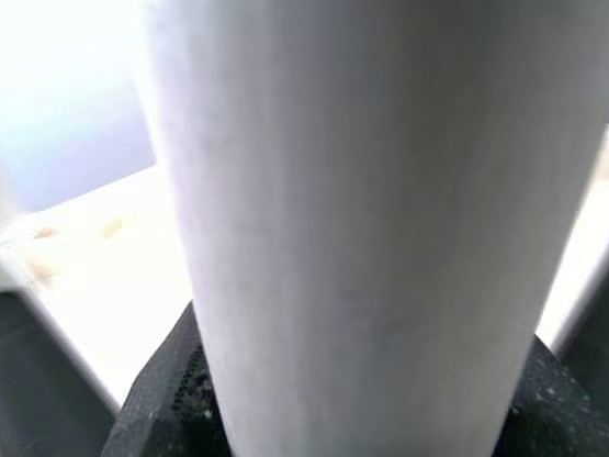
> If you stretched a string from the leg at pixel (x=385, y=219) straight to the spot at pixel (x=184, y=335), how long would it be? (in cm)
4.0 cm
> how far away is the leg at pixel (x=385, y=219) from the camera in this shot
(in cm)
4.8 cm
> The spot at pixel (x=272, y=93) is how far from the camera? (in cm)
4.4 cm
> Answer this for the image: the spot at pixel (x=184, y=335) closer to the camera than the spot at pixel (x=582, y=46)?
nope
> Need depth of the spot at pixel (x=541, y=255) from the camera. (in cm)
5.4 cm
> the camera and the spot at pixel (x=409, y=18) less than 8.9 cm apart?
yep
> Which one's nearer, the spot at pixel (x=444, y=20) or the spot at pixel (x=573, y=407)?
the spot at pixel (x=444, y=20)
